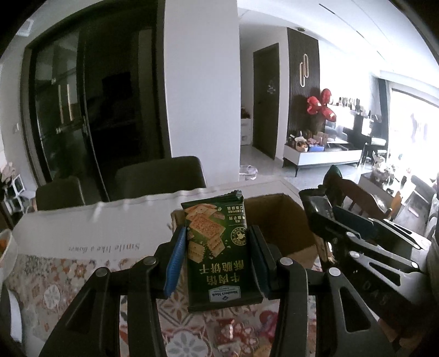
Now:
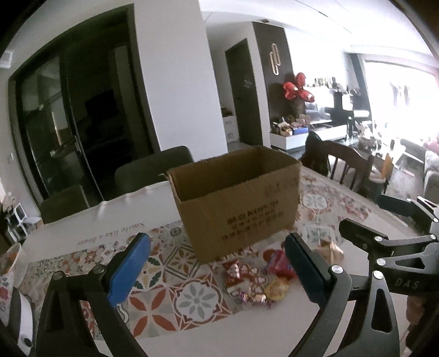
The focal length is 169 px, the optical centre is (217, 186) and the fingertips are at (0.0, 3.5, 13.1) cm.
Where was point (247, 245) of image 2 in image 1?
[245, 303]
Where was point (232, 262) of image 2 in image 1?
[227, 321]
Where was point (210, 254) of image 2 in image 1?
[206, 306]
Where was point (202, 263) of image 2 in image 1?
[196, 312]
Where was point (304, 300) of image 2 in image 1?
out of view
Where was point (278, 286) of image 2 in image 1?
[266, 352]
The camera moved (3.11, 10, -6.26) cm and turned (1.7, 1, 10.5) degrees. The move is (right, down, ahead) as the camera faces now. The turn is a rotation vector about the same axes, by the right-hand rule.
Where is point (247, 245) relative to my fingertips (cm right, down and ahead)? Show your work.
In image 1: (245, 303)
Lens distortion: too large to triangulate
Estimated depth ≈ 32.4 cm
Right of the camera ≈ 6.0 cm
Down from the camera ≈ 11.9 cm
From the fingertips = (right, down, depth) − fingertips = (6.0, 11.9, 32.4) − (0.0, 3.5, 13.1) = (6.0, 8.4, 19.3) cm
Between the fingers? no
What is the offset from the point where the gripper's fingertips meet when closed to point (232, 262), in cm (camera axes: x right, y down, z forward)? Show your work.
In image 1: (227, 321)
Lens distortion: too large to triangulate
Estimated depth ≈ 28.3 cm
Right of the camera ≈ 2.7 cm
Down from the camera ≈ 13.6 cm
From the fingertips = (right, down, depth) − fingertips = (2.7, 13.6, 28.3) − (0.0, 3.5, 13.1) = (2.7, 10.1, 15.2) cm
Between the fingers? no
